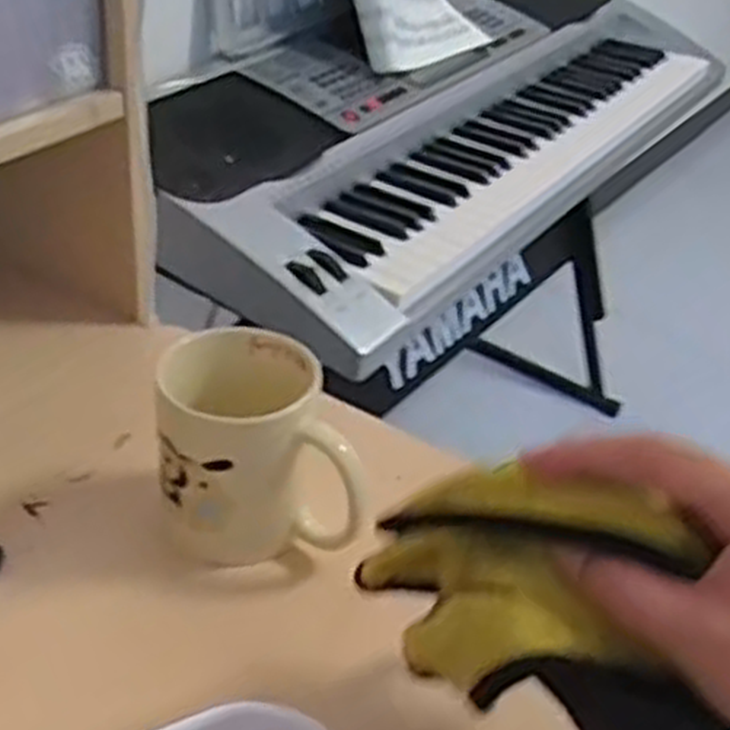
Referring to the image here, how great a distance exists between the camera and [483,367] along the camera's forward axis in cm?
195.1

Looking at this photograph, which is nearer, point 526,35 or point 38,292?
point 38,292

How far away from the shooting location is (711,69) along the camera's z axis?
1.51 m

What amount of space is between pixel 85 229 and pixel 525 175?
0.59m

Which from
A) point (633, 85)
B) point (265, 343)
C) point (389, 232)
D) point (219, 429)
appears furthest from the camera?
point (633, 85)

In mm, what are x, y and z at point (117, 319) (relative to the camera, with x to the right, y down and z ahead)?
(-173, -32, 700)

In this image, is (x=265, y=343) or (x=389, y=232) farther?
(x=389, y=232)

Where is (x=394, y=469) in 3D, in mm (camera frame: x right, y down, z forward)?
(17, 62, 595)

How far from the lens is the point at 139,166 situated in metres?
0.63

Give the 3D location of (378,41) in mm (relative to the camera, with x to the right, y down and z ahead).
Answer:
(14, -361, 1137)

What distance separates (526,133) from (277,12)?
1.066 ft

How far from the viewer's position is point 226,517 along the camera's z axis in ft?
1.63

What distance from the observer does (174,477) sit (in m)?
0.50

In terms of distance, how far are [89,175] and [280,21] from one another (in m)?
0.62

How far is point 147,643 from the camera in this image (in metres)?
0.48

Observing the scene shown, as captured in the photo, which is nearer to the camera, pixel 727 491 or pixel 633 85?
pixel 727 491

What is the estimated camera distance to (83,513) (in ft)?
1.75

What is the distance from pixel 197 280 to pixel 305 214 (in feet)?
0.41

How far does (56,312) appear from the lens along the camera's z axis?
2.304 feet

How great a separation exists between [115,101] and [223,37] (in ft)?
1.85

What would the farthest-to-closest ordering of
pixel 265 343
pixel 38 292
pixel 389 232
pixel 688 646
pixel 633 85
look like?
pixel 633 85 > pixel 389 232 > pixel 38 292 > pixel 265 343 > pixel 688 646

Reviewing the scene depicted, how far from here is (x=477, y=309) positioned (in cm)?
146.9

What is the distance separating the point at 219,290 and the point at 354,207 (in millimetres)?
175
